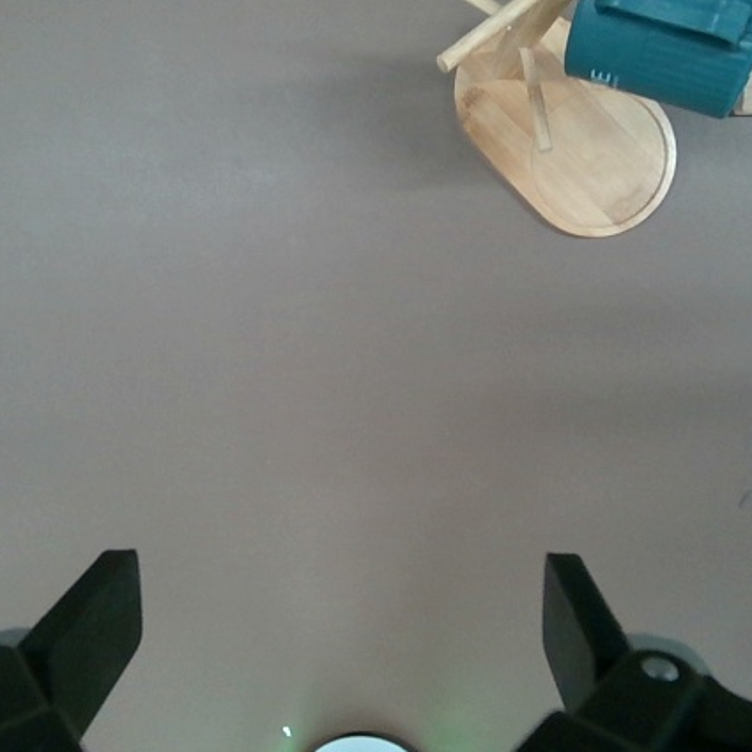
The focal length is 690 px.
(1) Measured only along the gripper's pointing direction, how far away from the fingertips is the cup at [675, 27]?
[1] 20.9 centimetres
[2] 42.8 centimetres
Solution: 1
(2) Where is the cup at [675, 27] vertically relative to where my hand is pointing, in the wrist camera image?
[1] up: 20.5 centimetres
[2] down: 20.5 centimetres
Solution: 1
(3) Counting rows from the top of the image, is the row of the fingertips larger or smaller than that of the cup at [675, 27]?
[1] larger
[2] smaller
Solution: 1
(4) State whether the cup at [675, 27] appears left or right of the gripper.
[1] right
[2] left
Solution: 1
